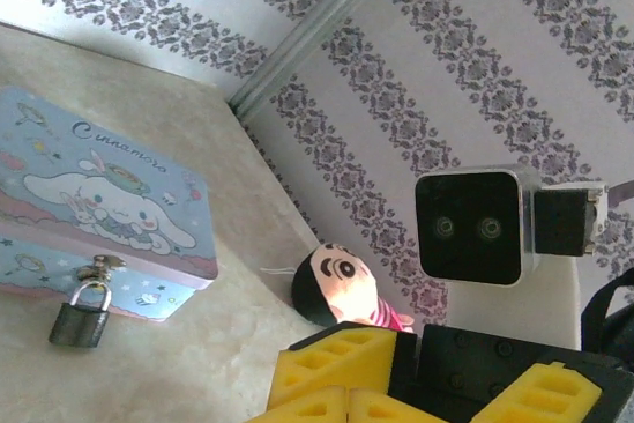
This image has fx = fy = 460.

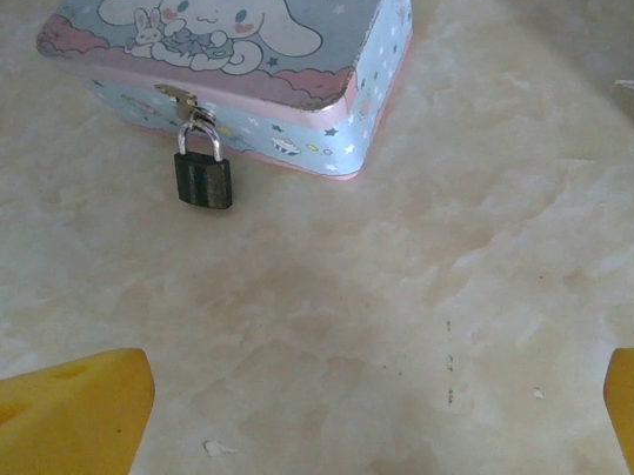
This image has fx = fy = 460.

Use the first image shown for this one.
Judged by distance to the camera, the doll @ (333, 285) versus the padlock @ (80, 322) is farther.
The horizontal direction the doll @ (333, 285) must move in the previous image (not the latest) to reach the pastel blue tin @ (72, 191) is left.
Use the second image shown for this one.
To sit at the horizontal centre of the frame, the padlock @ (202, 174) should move right.
